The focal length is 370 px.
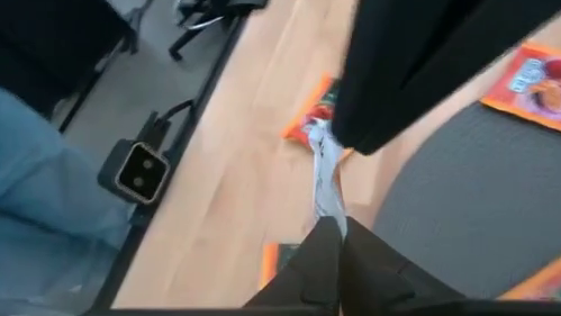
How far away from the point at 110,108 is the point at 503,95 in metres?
2.091

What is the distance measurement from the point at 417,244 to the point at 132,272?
236mm

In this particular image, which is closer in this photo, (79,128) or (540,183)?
(540,183)

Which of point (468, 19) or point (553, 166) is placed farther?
point (553, 166)

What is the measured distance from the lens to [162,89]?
6.344 ft

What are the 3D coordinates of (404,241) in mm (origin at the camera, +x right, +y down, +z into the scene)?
(82, 55, 235)

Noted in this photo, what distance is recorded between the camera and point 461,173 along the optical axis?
0.795ft

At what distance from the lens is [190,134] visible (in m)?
0.378

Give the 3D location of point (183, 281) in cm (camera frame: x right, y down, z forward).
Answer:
(-7.6, 9.8, 29.0)

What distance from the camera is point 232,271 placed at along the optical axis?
0.277 meters

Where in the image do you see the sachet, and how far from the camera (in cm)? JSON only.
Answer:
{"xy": [326, 186], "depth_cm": 10.9}

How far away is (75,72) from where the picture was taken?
84.95 inches

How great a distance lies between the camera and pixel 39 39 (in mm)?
1969

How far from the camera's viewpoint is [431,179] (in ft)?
0.818

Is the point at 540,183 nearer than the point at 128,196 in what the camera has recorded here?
Yes

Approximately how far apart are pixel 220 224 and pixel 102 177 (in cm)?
10.7

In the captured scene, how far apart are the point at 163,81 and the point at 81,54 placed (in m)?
0.590

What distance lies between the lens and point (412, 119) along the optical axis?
0.072 metres
